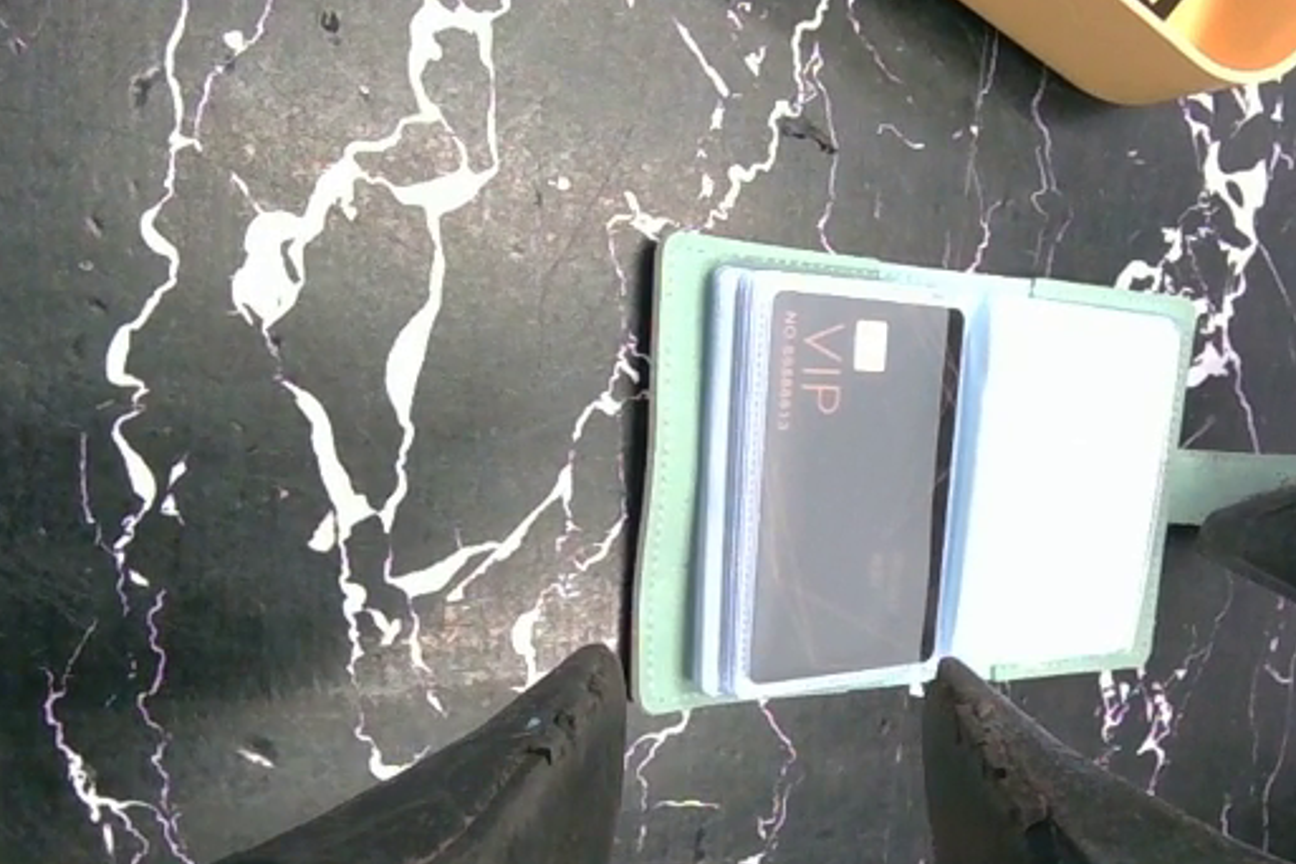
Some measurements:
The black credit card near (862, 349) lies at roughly 9.6 inches from the camera.
